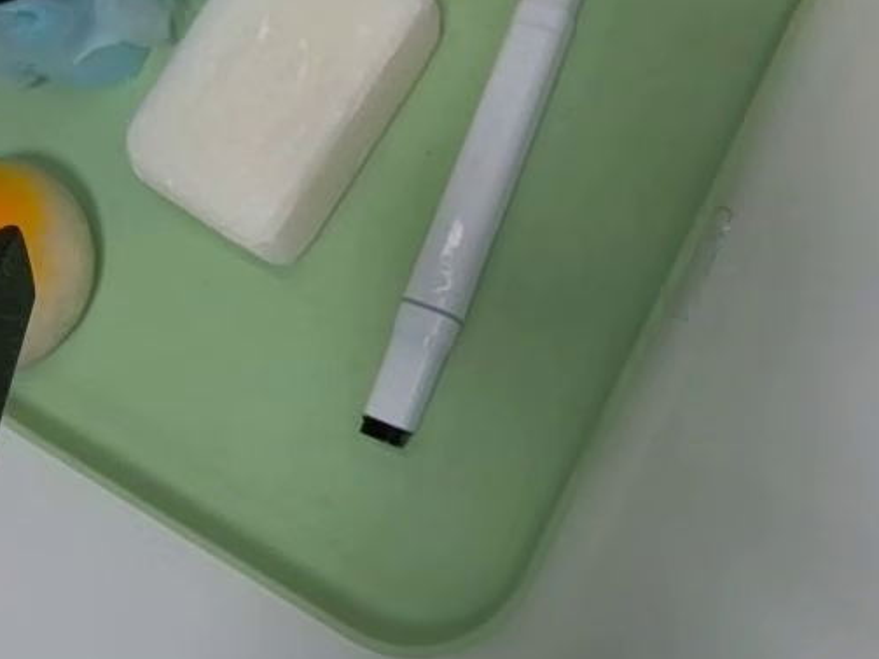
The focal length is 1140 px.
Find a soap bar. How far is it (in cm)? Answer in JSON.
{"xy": [294, 65], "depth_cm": 31.1}
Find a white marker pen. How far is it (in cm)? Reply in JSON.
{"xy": [434, 306], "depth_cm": 29.5}
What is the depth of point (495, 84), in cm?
30.3
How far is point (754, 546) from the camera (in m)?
0.27
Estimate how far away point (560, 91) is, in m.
0.31
